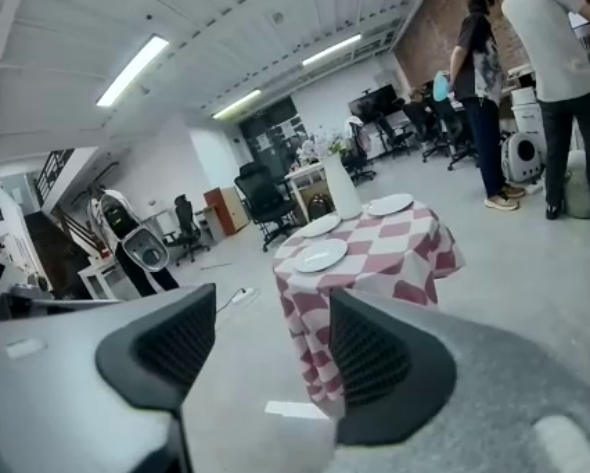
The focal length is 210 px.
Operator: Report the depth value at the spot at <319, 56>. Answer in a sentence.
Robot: In camera coordinates, the spot at <319, 56> has a depth of 291.3 cm.
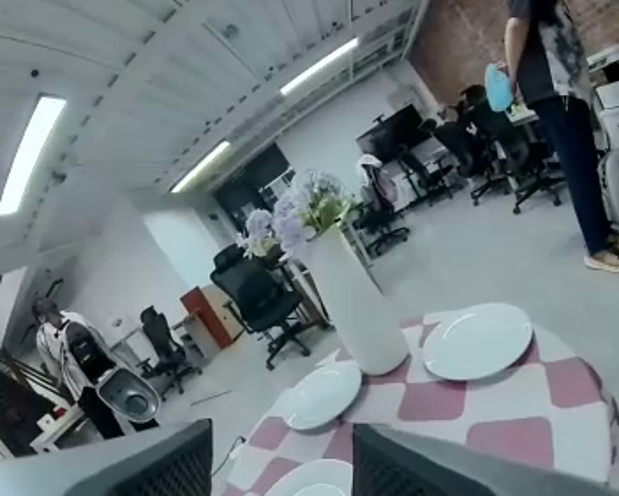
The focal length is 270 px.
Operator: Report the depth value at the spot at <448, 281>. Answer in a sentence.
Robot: In camera coordinates, the spot at <448, 281> has a depth of 188.6 cm.
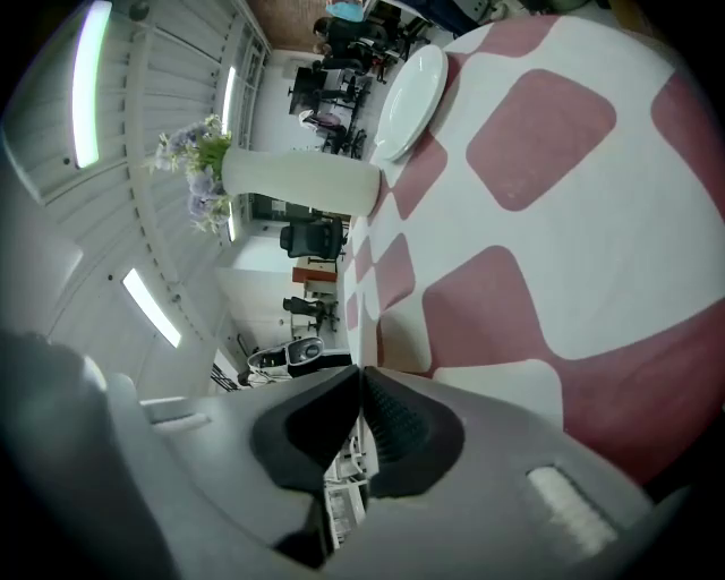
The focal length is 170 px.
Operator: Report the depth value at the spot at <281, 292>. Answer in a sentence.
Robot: In camera coordinates, the spot at <281, 292> has a depth of 393.9 cm.
